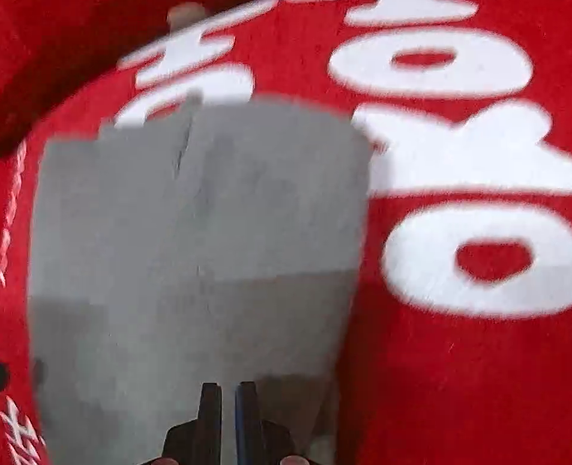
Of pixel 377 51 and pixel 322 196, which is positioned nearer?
pixel 322 196

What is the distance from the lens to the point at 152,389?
0.187 metres

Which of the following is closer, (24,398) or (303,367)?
(303,367)

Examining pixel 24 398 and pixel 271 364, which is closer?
pixel 271 364

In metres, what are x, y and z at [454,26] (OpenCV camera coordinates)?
(0.140, -0.169, 0.242)

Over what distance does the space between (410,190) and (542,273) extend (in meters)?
0.096

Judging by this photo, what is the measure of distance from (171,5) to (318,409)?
0.371 metres

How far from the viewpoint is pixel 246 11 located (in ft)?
1.048

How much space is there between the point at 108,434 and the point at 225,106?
8.81 inches

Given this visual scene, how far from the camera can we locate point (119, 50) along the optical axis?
1.155 feet

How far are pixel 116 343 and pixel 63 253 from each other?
8.5 centimetres

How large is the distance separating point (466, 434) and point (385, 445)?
0.049 metres

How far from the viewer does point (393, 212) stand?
0.712 feet

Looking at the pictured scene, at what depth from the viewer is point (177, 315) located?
0.191 m

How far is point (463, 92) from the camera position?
226 mm

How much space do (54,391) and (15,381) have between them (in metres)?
0.185

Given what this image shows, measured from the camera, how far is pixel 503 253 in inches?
7.45

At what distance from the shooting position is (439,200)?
0.210m

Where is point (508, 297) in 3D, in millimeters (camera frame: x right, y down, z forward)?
(128, 30, 182)

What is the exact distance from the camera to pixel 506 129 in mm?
208

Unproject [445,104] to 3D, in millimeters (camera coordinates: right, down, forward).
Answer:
(111, -90, 227)
